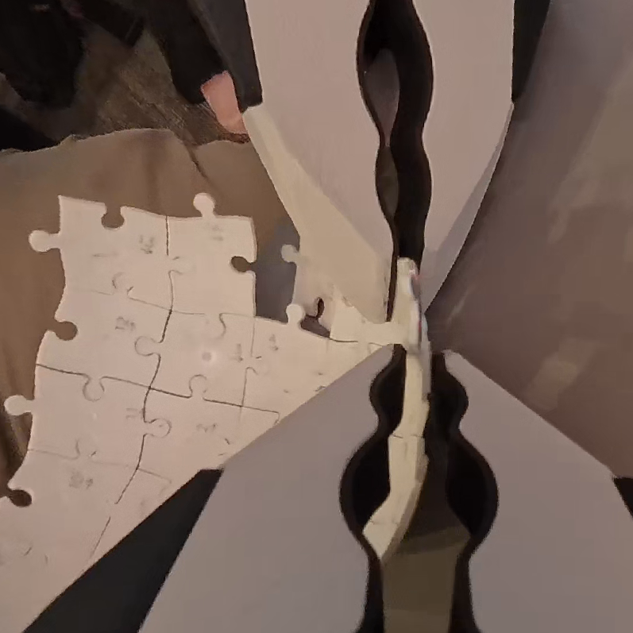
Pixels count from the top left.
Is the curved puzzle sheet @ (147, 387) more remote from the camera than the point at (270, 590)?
yep
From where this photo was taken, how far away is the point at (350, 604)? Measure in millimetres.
Close to 70 mm.
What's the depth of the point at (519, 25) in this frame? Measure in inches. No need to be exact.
It's roughly 6 in from the lens.
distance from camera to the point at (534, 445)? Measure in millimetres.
Its depth is about 95 mm.
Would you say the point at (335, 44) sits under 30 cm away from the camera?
yep
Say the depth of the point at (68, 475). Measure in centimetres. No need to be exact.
Around 18 cm.
